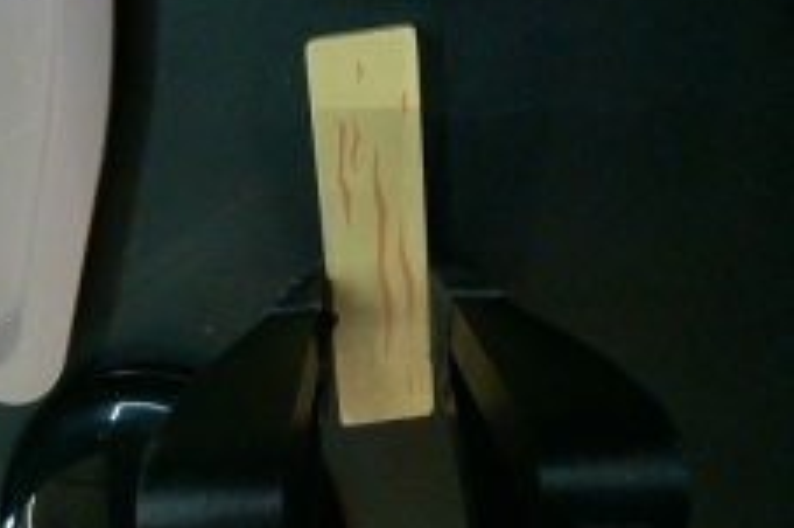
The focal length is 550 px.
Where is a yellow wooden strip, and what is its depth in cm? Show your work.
Position in the image: (379, 218)
Edge pixels: (324, 230), (425, 221)
Apparent span = √((425 - 324)² + (230 - 221)²) = 101 px
Actual span ≈ 2.3 cm
Depth = focal length × actual span / apparent span = 550 × 2.3 / 101 = 12.5 cm
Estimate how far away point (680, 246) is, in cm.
12.5
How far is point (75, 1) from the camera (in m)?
0.121
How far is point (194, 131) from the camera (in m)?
0.133
